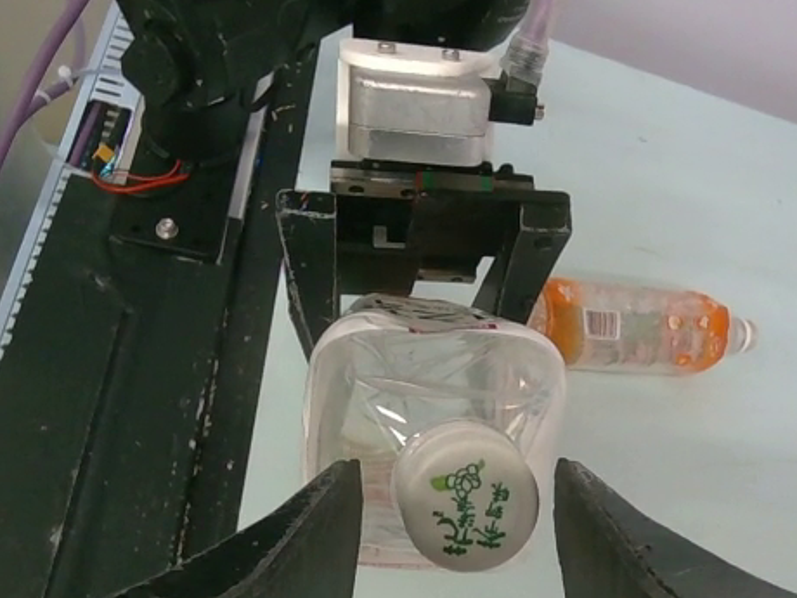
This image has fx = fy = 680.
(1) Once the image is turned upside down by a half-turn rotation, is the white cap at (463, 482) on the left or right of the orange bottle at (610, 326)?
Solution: Right
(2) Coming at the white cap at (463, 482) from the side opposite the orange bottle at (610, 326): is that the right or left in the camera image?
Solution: Left
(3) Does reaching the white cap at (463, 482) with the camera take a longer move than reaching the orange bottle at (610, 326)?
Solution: No
